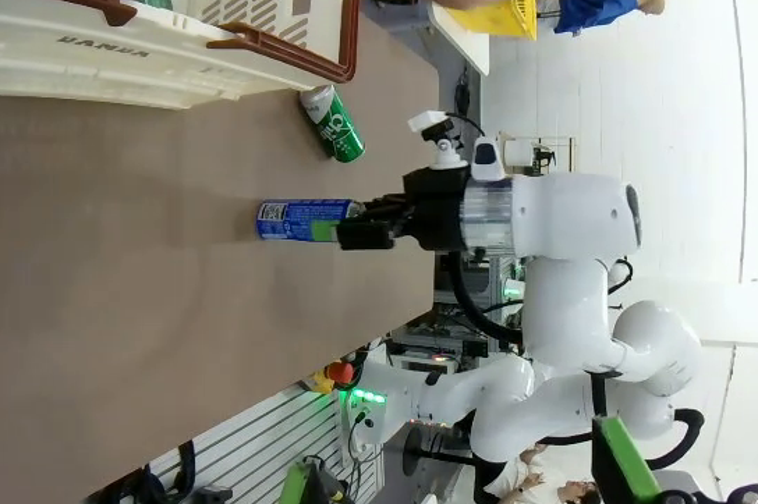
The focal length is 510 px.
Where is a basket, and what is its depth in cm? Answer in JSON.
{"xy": [510, 17], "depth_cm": 117.9}
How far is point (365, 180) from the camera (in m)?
0.86
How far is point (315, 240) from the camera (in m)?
0.58
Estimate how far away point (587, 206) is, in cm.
46.1
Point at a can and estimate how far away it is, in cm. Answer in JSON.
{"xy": [343, 145], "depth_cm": 71.4}
